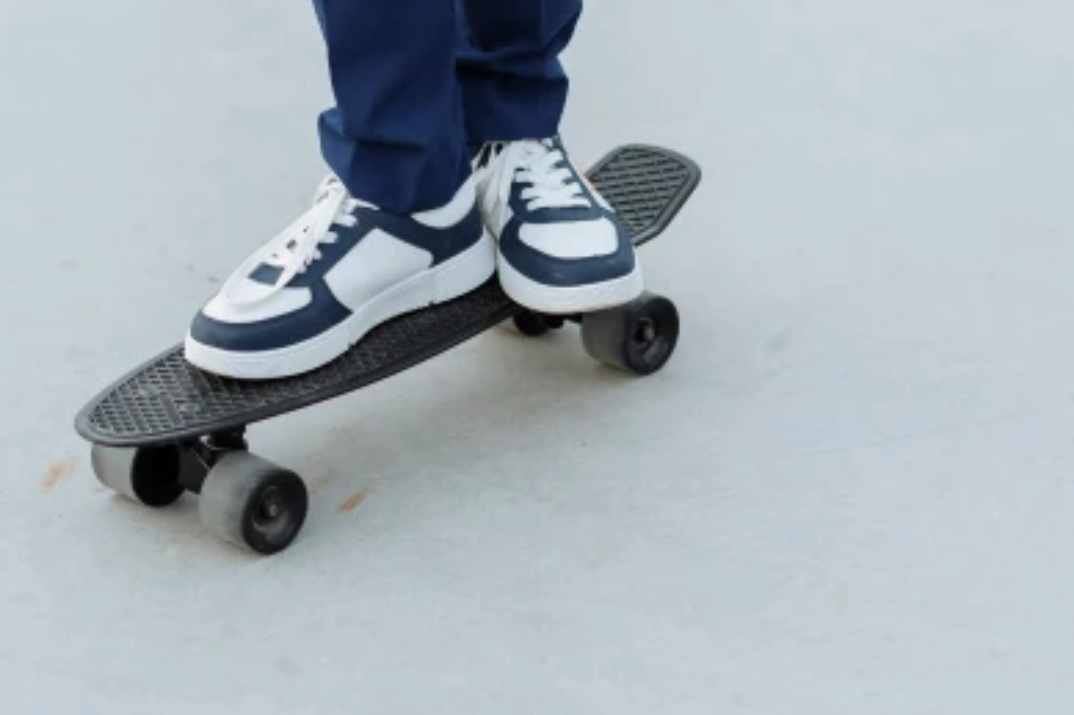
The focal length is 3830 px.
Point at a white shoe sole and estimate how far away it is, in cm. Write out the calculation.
Position in the image: (354, 321)
Edges: (197, 368), (495, 263)
Size in the image = √((495 − 197)² + (368 − 263)²) = 316 px
Actual size ≈ 21.2 cm
Distance = focal length × actual size / size in the image = 3830 × 21.2 / 316 = 256.9 cm
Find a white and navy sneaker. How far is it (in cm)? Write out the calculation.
Position in the image: (338, 282)
Edges: (183, 349), (481, 219)
Size in the image = √((481 − 183)² + (349 − 219)²) = 325 px
Actual size ≈ 21.5 cm
Distance = focal length × actual size / size in the image = 3830 × 21.5 / 325 = 253.4 cm
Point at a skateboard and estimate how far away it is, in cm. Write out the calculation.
Position in the image: (216, 409)
Edges: (106, 487), (697, 183)
Size in the image = √((697 − 106)² + (487 − 183)²) = 665 px
Actual size ≈ 43.5 cm
Distance = focal length × actual size / size in the image = 3830 × 43.5 / 665 = 250.5 cm
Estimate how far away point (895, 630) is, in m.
2.349
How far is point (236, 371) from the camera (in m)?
2.508
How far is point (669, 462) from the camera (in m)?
2.547
